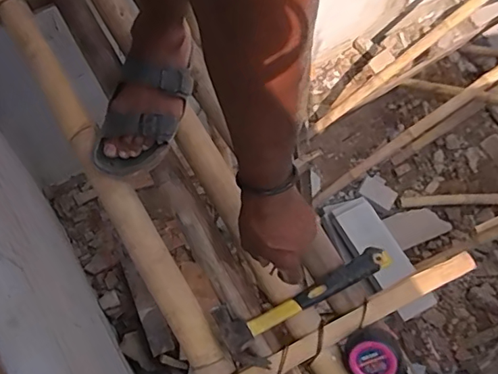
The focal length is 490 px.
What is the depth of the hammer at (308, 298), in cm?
68.4
